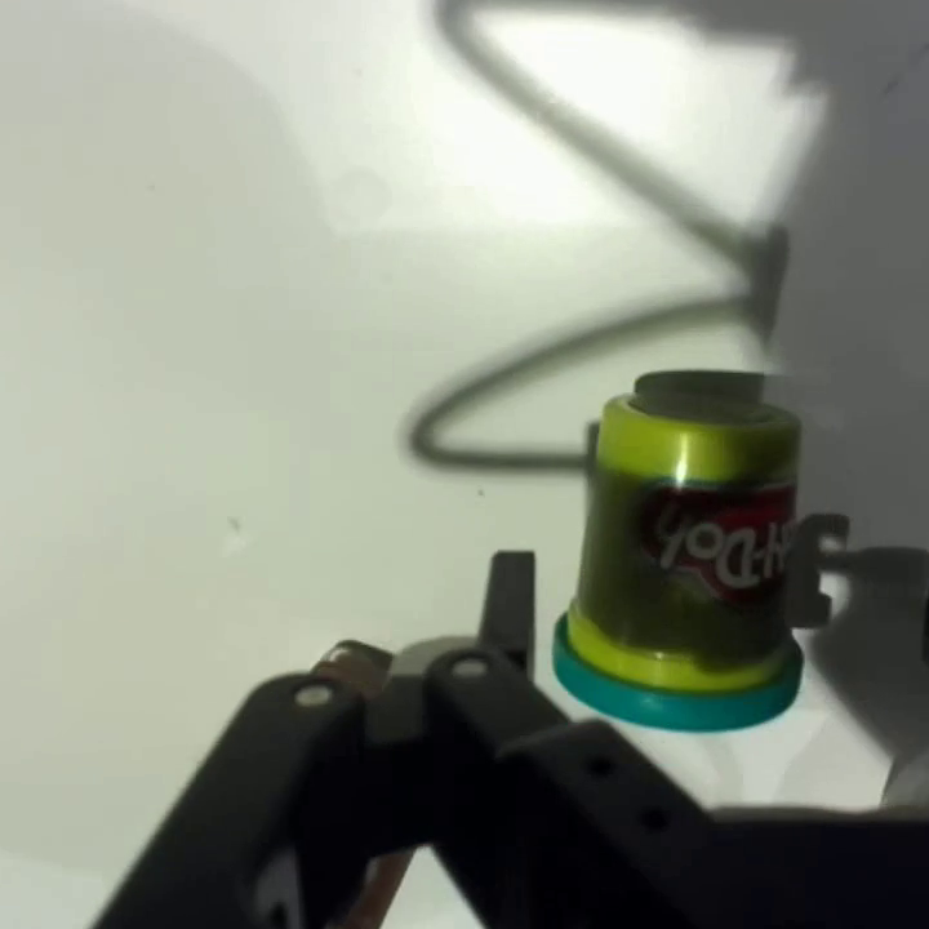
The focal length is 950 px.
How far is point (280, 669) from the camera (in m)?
0.25
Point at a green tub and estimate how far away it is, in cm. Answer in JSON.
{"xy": [693, 556], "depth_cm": 16.7}
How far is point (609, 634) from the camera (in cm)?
17.5
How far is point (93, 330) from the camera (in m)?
0.22
